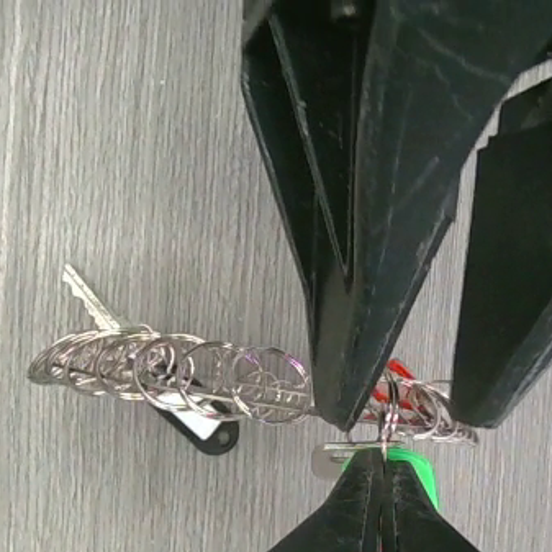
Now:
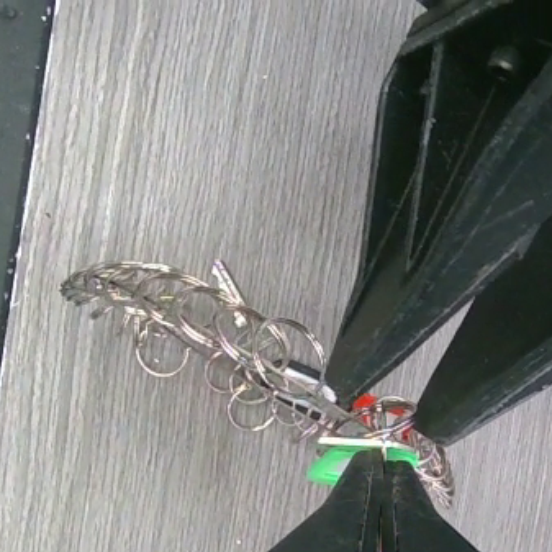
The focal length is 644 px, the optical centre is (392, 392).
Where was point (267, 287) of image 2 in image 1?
[186, 301]
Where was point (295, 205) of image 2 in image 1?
[208, 213]
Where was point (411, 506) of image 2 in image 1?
on the gripper
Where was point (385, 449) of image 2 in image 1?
moved
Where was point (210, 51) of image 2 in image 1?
[99, 59]
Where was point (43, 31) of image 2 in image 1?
out of view
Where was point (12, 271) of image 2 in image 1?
out of view
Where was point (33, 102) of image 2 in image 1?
out of view
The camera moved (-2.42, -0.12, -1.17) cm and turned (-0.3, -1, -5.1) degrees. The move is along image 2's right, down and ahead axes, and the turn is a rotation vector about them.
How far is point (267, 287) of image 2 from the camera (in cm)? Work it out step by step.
Match in image 1: (186, 301)
Lens distortion: small
With the camera's turn undone = (186, 301) rotated by (0.3, 1, 5.1) degrees = (207, 281)
Shift in x = 207 − 267 = -60 px
Pixels from centre = 207 − 392 = -185 px
Depth = (focal length × move right − pixels from centre × move ahead) / shift = (644 × (-2.42) − (-185) × (-1.17)) / (-60) = (-1558.48 − 216.45) / (-60) = -1774.93 / (-60) = 29.6 cm
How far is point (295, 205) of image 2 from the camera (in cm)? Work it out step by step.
Match in image 1: (208, 213)
Lens distortion: small
With the camera's turn undone = (208, 213) rotated by (0.3, 1, 5.1) degrees = (237, 195)
Shift in x = 237 − 295 = -58 px
Pixels from centre = 237 − 392 = -155 px
Depth = (focal length × move right − pixels from centre × move ahead) / shift = (644 × (-2.42) − (-155) × (-1.17)) / (-58) = (-1558.48 − 181.35) / (-58) = -1739.83 / (-58) = 30.0 cm
